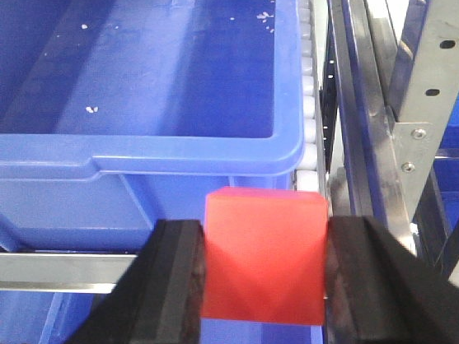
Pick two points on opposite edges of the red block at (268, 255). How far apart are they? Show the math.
Physical size ≈ 3.2 cm
Edges: (206, 253), (324, 258)
Size in pixels = sqrt((324 - 206)^2 + (258 - 253)^2) = 118 px
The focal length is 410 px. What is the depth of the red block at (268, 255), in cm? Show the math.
Distance = focal length * physical size / size in pixels = 410 * 3.2 / 118 = 11.1 cm
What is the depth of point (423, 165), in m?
0.439
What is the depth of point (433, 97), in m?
0.374
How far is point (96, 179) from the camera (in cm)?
26.9
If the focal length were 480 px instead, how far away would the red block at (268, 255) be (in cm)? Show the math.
Distance = focal length * physical size / size in pixels = 480 * 3.2 / 118 = 13.0 cm
